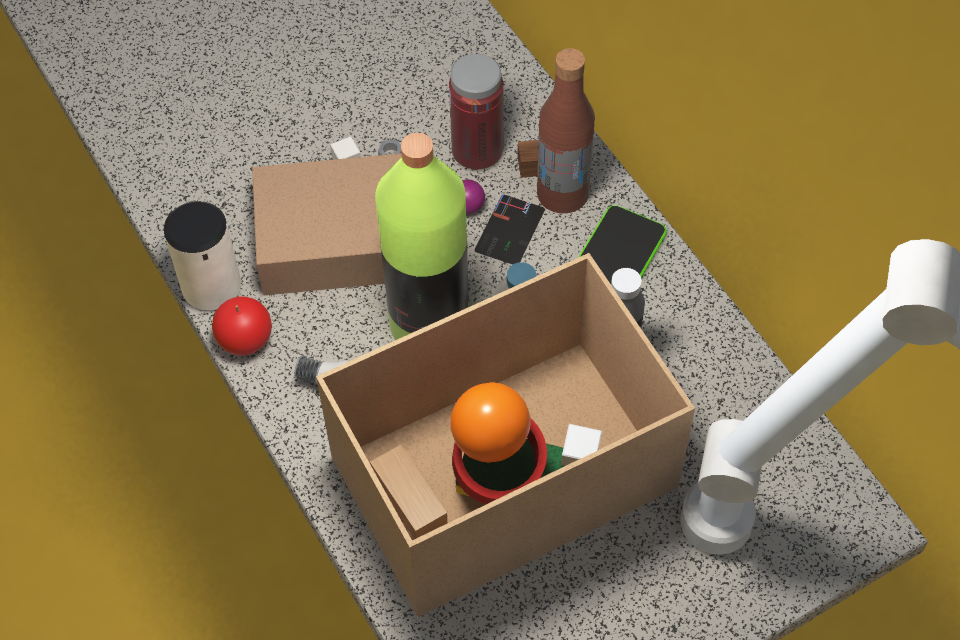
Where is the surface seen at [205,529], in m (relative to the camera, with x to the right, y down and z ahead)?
(-0.413, 0.315, 2.441)

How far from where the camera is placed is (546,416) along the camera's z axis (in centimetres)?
171.0

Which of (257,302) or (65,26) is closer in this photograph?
(257,302)

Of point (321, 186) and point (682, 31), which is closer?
point (321, 186)

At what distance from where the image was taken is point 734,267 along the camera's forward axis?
267.9 centimetres

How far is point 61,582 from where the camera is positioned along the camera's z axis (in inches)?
94.41

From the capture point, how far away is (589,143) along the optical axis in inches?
69.37

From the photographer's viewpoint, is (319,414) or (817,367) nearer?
(817,367)

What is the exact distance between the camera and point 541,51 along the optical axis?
115.32 inches

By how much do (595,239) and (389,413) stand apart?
330mm

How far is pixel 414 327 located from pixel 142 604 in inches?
35.16

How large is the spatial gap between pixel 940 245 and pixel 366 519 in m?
0.676

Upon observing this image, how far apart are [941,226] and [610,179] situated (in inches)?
41.23

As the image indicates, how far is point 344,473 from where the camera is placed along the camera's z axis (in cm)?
165.0

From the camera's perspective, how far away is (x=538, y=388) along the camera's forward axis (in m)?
1.728

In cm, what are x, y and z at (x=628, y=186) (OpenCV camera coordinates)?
(17.1, -15.4, 187.0)

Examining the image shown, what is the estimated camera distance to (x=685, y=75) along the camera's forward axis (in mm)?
2896
